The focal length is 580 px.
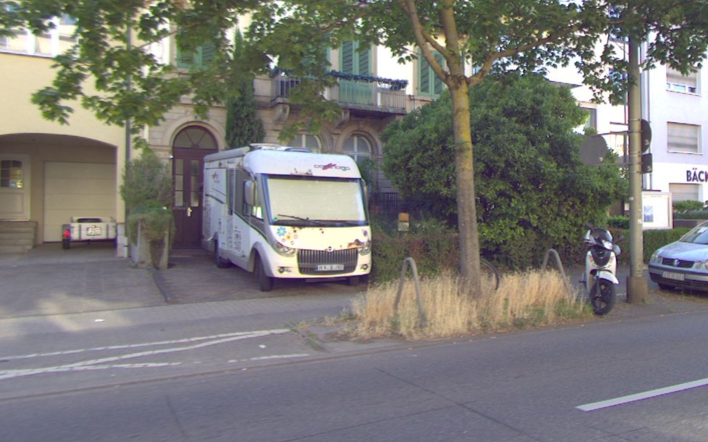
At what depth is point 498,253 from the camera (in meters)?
13.4

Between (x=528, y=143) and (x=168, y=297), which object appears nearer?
(x=168, y=297)

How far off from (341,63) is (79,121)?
755 cm

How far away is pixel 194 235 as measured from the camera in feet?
58.9

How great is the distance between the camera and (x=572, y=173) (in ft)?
41.4

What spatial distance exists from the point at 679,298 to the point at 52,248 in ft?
51.8

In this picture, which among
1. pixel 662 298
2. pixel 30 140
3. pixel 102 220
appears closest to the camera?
pixel 662 298

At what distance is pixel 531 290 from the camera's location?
29.0 feet

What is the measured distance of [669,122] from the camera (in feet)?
86.0

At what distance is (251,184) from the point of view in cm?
1165

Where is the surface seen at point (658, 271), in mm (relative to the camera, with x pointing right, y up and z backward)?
(5923, -964, -10685)

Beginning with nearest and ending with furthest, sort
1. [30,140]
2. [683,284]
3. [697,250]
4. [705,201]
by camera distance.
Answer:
1. [697,250]
2. [683,284]
3. [30,140]
4. [705,201]

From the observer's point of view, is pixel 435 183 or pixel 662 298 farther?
pixel 435 183

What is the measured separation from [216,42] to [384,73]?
10.4m

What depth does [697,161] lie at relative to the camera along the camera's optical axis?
26775mm

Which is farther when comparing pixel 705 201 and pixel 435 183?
pixel 705 201

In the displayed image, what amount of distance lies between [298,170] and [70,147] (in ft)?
42.3

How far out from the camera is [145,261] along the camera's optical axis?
1410cm

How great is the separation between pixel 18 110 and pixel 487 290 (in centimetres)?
1321

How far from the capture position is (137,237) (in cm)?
1445

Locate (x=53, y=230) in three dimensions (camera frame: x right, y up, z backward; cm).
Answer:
(-1017, -28, -2148)

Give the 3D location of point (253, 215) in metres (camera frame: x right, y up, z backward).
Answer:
(-1.89, 0.11, -11.58)

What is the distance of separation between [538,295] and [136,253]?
9.76 m
